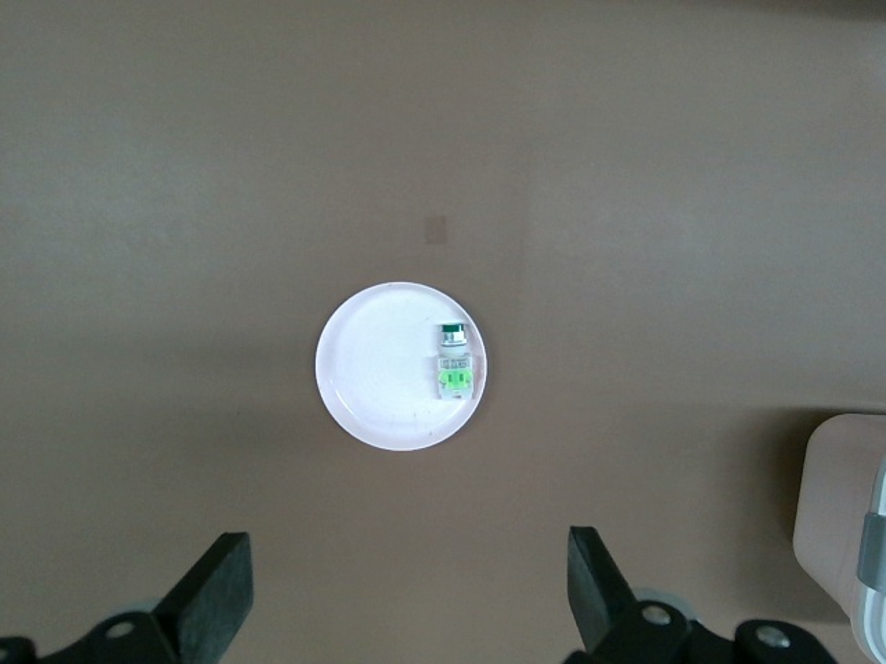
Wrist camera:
The span of the plate from edge to edge is 19 centimetres.
The estimated depth of the plate from the camera is 59 centimetres.
